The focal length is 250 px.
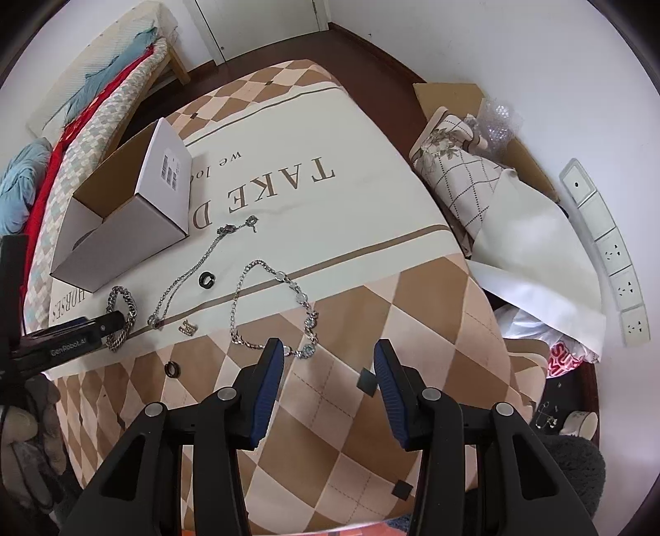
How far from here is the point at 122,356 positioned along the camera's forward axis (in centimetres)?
18.0

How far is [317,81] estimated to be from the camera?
10.10 inches

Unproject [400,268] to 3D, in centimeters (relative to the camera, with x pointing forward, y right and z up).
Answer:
(16.7, 4.9, 0.8)

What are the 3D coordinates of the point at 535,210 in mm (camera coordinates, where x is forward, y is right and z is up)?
(398, 445, 150)

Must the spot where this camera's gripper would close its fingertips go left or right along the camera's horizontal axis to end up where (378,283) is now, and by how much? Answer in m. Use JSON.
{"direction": "right", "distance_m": 0.032}

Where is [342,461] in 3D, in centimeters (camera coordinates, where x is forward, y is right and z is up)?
(13.3, 0.9, -11.6)

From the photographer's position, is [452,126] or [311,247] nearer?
[311,247]

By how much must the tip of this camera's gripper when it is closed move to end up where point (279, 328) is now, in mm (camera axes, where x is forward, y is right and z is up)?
(38, -34, 4)

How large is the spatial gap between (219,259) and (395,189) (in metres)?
0.150

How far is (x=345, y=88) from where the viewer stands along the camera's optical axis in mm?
918

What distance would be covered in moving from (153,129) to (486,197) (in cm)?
56.4

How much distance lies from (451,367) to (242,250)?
17.3 centimetres

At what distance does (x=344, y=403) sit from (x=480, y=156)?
65.9 cm

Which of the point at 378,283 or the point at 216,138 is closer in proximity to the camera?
the point at 378,283

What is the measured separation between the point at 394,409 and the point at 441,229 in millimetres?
139

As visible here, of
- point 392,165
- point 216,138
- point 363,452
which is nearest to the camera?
point 363,452

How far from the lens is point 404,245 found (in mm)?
172

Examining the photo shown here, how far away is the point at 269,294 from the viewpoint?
176 mm

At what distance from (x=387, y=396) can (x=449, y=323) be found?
0.287 feet

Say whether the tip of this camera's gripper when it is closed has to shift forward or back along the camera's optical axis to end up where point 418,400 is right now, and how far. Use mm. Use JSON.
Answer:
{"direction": "back", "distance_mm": 58}

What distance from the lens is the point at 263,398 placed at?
7.7 centimetres

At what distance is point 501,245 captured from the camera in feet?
1.333

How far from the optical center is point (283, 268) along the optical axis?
180 mm

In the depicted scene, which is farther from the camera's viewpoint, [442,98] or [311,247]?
[442,98]

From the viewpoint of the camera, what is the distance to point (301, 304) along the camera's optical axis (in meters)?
0.170

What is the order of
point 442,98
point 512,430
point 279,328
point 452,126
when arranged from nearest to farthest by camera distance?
point 512,430 → point 279,328 → point 452,126 → point 442,98

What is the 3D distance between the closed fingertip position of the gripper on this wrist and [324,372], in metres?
0.033
